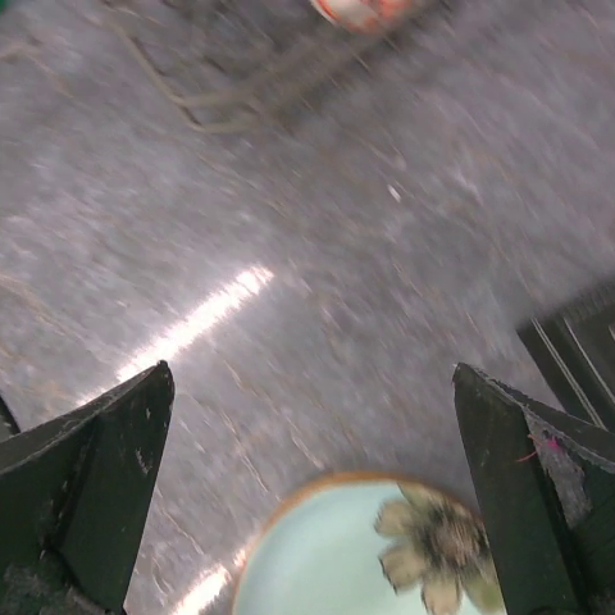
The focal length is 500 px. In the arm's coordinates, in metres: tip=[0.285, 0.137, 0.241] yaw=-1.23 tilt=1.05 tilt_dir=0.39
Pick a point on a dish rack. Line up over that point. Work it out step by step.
Dish rack: pixel (237, 63)
Going straight down, the gripper lands at: (342, 392)
Gap right in the image ≈ -0.085 m
Gap up in the image ≈ 0.279 m
Image right, in the arm's axes = (cos(yaw), sin(yaw)) = (cos(-1.23), sin(-1.23)) = (0.334, -0.942)
Image up, in the arm's axes = (-sin(yaw), cos(yaw)) = (0.942, 0.334)
Move = gap right * image right + gap up * image up = -0.085 * (0.334, -0.942) + 0.279 * (0.942, 0.334) = (0.234, 0.173) m
New position = tip + move = (0.285, 0.137) + (0.234, 0.173) = (0.519, 0.310) m
Distance to move = sqrt(0.234^2 + 0.173^2) = 0.291 m
Lined up already (within 0.02 m)? 0.291 >= 0.02, so no
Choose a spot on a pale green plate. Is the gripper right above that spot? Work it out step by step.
Pale green plate: pixel (314, 564)
Going straight down, the gripper lands at: (342, 392)
Gap right in the image ≈ -0.020 m
Gap up in the image ≈ -0.116 m
Image right, in the arm's axes = (cos(yaw), sin(yaw)) = (cos(-1.23), sin(-1.23)) = (0.334, -0.942)
Image up, in the arm's axes = (-sin(yaw), cos(yaw)) = (0.942, 0.334)
Move = gap right * image right + gap up * image up = -0.020 * (0.334, -0.942) + (-0.116) * (0.942, 0.334) = (-0.116, -0.020) m
New position = tip + move = (0.285, 0.137) + (-0.116, -0.020) = (0.169, 0.117) m
Distance to move = sqrt((-0.116)^2 + (-0.020)^2) = 0.118 m
Lined up (within 0.02 m)? 0.118 >= 0.02, so no
